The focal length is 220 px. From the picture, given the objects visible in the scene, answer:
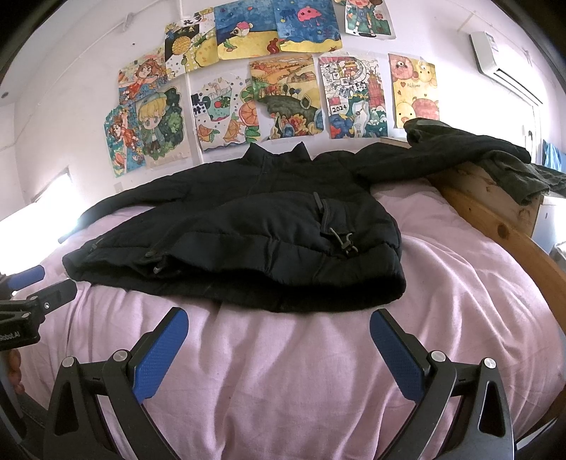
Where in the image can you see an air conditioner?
(495,67)

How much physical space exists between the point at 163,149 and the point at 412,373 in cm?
106.4

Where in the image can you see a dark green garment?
[531,180]

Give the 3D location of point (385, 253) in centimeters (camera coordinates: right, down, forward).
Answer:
(8.0, 0.8, 15.6)

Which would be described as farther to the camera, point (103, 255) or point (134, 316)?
point (103, 255)

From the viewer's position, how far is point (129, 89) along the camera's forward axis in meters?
0.633

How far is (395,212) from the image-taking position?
1.110ft

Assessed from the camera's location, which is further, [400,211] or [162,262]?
[400,211]

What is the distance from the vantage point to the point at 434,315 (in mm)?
128

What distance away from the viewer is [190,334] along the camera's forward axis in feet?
0.520

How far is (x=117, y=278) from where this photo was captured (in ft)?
0.656

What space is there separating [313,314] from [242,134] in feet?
2.732

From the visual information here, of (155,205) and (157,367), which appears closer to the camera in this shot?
(157,367)

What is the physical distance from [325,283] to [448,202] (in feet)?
1.232

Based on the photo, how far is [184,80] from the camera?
0.657 m

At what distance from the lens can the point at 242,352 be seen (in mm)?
142

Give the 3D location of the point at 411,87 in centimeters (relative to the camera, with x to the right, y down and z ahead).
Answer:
(56.8, -68.6, 64.5)

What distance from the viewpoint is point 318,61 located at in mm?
631

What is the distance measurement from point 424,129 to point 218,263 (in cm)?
68.0
